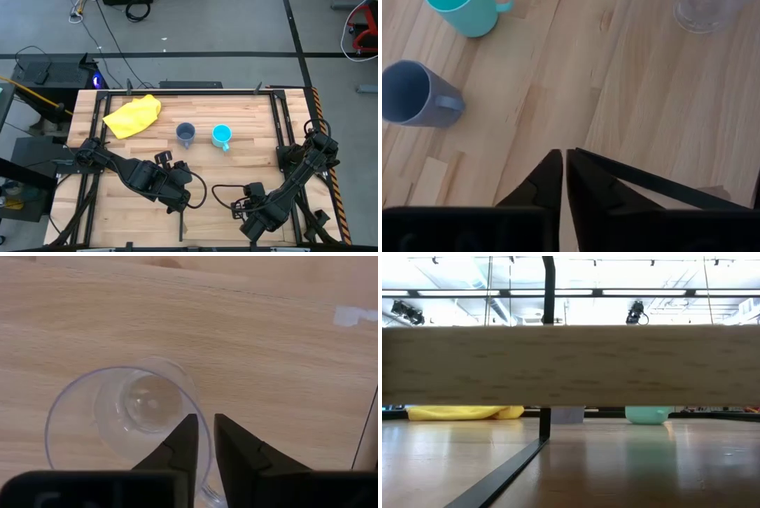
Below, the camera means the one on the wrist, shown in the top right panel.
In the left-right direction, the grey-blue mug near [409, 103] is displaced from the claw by twenty-two centimetres left.
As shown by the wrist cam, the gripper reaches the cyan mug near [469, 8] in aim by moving up.
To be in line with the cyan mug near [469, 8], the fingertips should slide twelve centimetres left.
